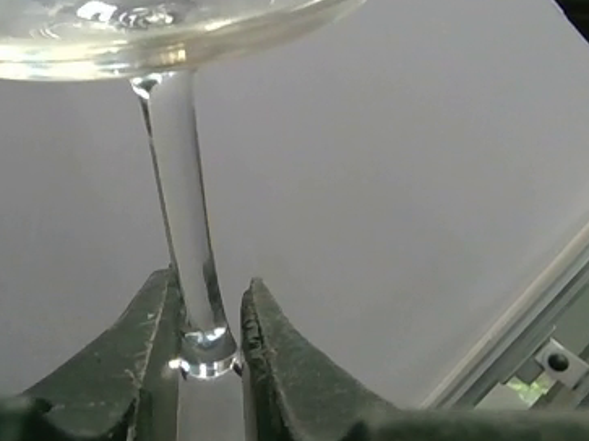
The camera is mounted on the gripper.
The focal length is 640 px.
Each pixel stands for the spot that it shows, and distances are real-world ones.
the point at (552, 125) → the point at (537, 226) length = 128 millimeters
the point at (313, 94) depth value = 685 millimeters
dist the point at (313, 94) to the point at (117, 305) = 323 millimeters
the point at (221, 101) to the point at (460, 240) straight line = 344 millimeters
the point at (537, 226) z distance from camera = 834 millimeters
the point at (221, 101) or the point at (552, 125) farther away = The point at (552, 125)
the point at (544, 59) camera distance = 754 millimeters
